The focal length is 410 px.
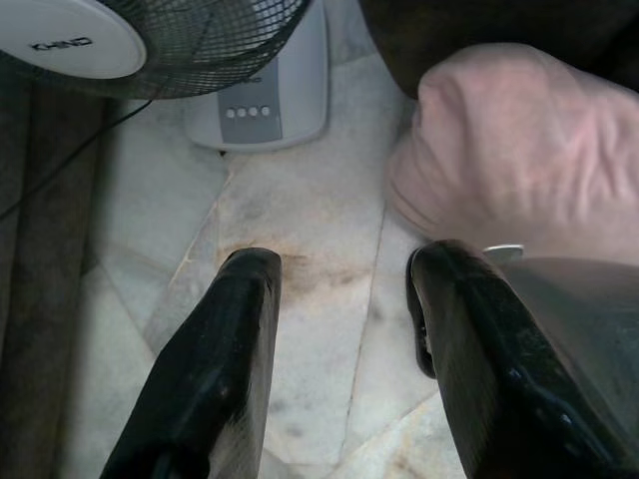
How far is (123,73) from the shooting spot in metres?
0.300

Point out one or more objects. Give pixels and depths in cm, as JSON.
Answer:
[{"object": "pink pillow", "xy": [508, 150], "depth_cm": 28.7}, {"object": "floor", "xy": [299, 298], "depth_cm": 64.7}]

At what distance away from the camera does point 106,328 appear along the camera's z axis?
0.706 metres

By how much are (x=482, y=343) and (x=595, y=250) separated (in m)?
0.337

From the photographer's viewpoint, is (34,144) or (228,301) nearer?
(228,301)

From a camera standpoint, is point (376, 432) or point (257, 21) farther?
point (376, 432)

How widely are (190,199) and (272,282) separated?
0.635m

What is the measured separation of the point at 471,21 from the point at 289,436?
2.025 ft

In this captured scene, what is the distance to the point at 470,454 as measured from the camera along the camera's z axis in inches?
2.71

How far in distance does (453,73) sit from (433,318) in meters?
0.246

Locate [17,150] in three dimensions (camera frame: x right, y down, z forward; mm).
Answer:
(-346, -102, 456)

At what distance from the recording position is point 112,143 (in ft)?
2.283

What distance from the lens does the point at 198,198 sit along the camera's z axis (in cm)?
67.5

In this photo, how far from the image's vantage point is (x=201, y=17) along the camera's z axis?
0.945 ft

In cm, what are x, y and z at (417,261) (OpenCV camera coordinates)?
(2.4, 0.6, 10.1)

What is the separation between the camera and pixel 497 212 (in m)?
0.330

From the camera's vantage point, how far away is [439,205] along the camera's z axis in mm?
391

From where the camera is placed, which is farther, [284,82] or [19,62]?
[284,82]
